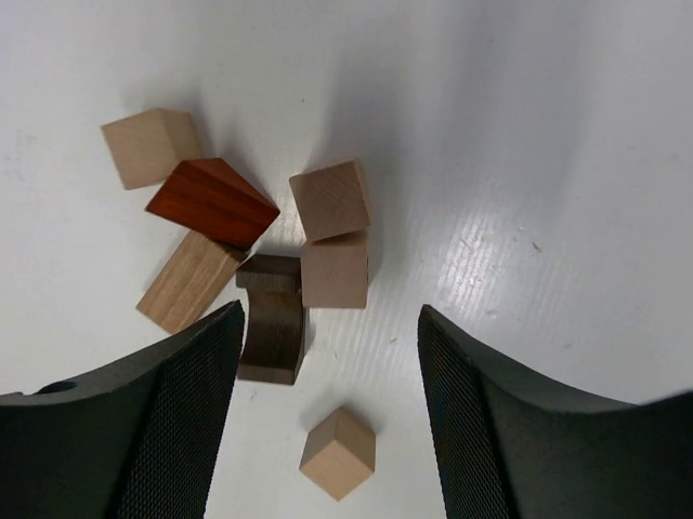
1. Could you estimate how far the reddish-brown wedge is from the camera? Reply in plain English.
About 7.7 inches from the camera.
2. Could you estimate how far the tan plank is from the camera? Reply in plain English.
About 8.6 inches from the camera.
3. Could you estimate how far the lone tan cube is from the camera? Reply in plain English.
About 8.7 inches from the camera.
4. Could you estimate how far the dark brown arch block is from the camera? Reply in plain English.
About 8.8 inches from the camera.
5. What's the reddish-brown wedge's width? Reply in plain English.
roughly 1.3 inches
6. open gripper how much for the lone tan cube? Reply in plain English.
1.7 inches wide.
7. For the log: distance between the lone tan cube at [338, 452] and the tan plank at [188, 281]? Reply in plain English.
4.6 inches or so.
